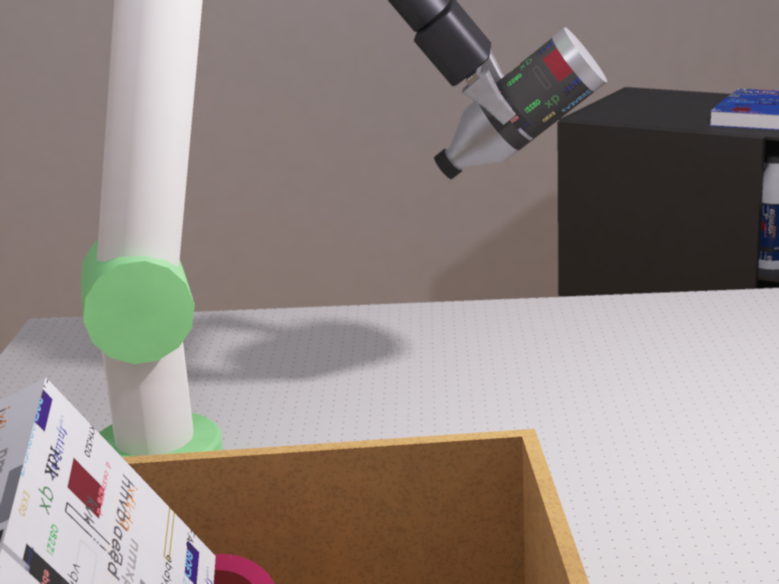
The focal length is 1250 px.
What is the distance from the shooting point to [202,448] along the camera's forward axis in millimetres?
1253

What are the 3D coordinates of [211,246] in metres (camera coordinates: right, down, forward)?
(-0.499, -0.127, 3.510)

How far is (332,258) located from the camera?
3.598m

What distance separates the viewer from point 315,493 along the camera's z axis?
958 mm

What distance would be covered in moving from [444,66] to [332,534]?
1.586 feet

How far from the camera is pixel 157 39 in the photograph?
3.653 feet

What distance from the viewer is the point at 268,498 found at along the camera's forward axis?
0.957 meters

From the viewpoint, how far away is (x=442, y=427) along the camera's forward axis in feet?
4.415

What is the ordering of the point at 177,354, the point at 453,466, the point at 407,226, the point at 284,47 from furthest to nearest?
1. the point at 407,226
2. the point at 284,47
3. the point at 177,354
4. the point at 453,466

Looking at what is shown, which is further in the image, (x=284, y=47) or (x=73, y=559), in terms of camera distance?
(x=284, y=47)

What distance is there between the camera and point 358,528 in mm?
970

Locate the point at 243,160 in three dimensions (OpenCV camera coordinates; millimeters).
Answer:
(-402, -364, 3447)

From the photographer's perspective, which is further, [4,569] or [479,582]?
[479,582]

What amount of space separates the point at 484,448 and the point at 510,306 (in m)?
0.731

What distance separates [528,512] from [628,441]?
380mm

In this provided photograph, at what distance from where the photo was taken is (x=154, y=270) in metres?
1.165

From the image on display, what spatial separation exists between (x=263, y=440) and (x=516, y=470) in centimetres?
44.6
